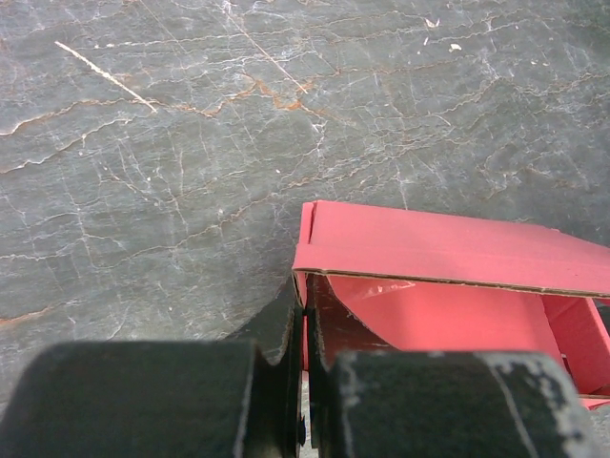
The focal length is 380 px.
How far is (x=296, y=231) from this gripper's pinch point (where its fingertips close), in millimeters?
58

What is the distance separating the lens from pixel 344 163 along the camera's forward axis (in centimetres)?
22.2

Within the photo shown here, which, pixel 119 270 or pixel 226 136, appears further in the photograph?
pixel 226 136

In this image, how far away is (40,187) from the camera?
0.184 meters

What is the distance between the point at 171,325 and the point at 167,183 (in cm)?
7.4

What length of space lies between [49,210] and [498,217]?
25.0cm

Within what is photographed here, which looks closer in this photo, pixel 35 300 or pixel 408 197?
pixel 35 300

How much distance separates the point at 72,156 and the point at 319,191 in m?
0.131

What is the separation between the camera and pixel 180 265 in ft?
0.612

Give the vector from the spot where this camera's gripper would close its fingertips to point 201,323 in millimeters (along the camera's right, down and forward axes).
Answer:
(-51, 26, 32)

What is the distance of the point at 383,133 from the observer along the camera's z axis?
0.766 ft

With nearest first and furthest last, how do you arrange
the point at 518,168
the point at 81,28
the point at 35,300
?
the point at 35,300, the point at 81,28, the point at 518,168

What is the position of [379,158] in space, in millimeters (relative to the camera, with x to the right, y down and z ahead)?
(42, -43, 228)

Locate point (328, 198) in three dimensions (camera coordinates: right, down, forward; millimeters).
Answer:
(10, -18, 213)

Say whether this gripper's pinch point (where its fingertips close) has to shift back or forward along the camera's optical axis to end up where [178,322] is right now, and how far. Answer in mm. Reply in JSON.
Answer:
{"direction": "forward", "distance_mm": 30}

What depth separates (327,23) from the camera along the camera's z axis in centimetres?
25.0

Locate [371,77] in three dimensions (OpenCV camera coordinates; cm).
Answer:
(3.9, -10.0, 24.4)

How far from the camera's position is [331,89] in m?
0.235

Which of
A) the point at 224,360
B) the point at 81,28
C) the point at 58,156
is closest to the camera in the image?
the point at 224,360

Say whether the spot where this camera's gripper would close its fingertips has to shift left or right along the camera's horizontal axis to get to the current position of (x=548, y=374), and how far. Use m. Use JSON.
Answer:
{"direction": "right", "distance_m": 0.023}

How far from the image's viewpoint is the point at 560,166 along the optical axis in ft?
0.837

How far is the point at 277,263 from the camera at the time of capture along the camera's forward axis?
197 millimetres

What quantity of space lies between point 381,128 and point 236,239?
115 millimetres

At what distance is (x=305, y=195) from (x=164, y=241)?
79 mm

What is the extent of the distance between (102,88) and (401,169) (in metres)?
0.178

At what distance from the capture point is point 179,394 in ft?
0.102
